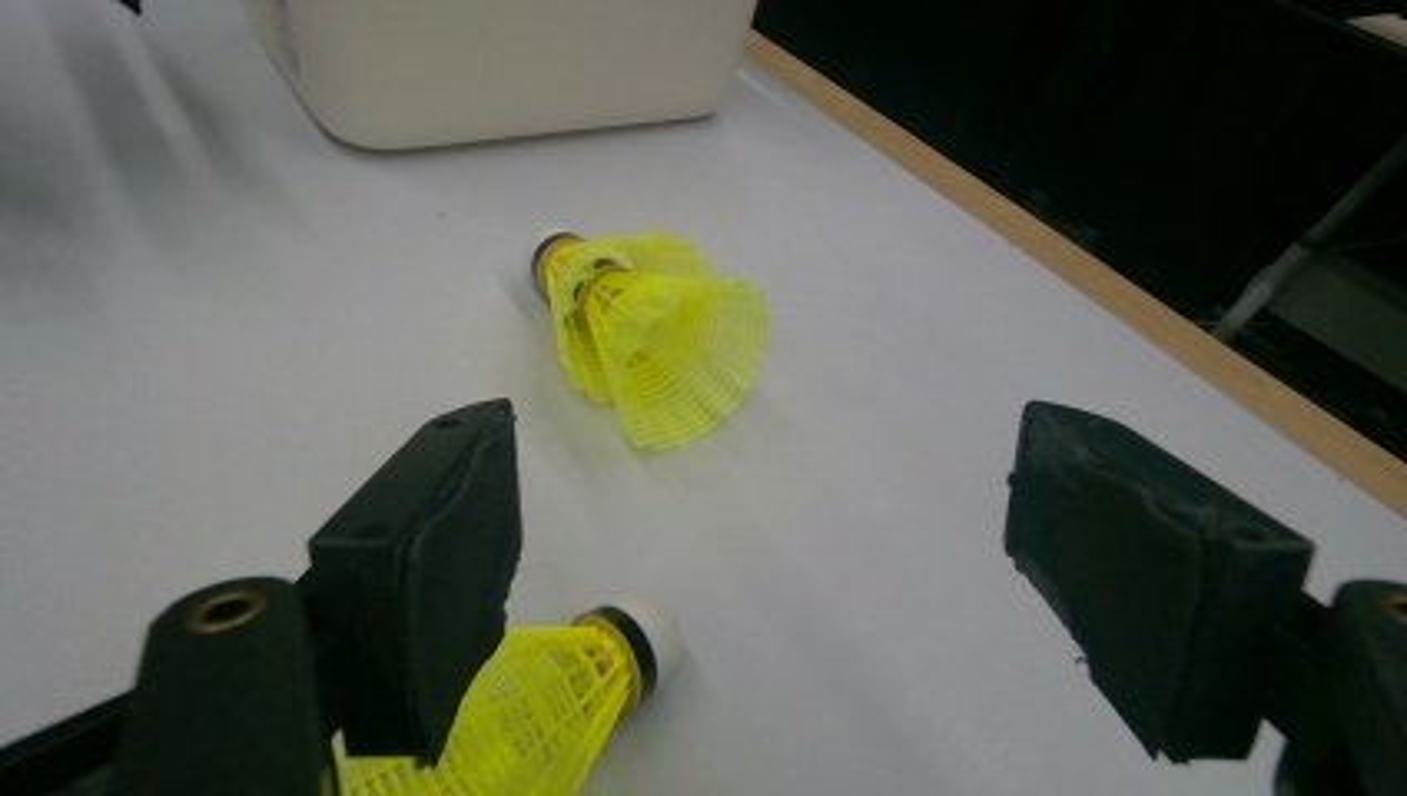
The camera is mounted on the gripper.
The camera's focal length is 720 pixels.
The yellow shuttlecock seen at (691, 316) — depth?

Approx. 267 mm

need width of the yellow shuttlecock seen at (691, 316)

Approx. 62 mm

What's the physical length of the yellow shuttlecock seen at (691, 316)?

Approx. 96 mm

